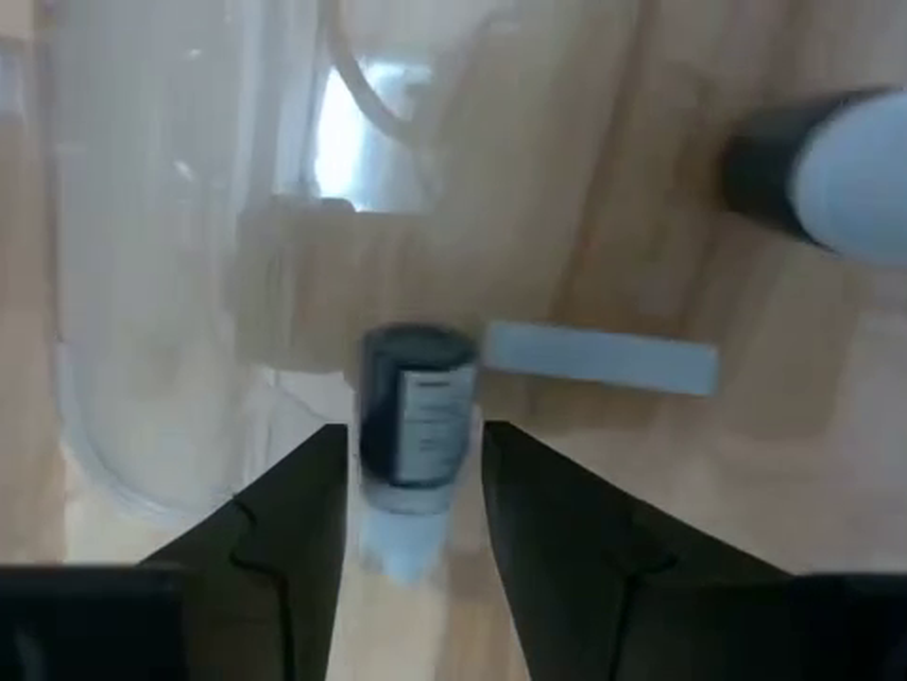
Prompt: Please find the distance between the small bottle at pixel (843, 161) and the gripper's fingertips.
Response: 73 mm

